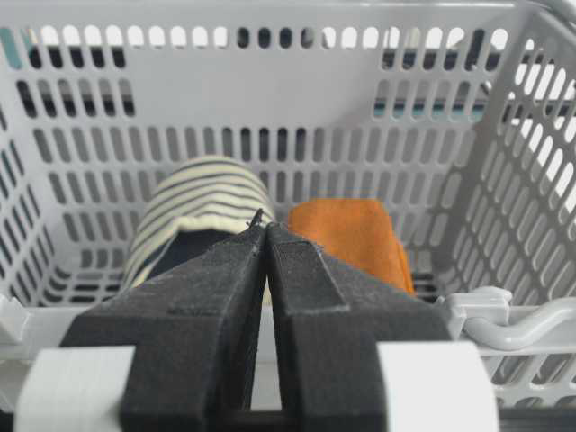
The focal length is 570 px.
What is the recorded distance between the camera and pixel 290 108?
39.6cm

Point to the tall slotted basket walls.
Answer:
(271, 100)
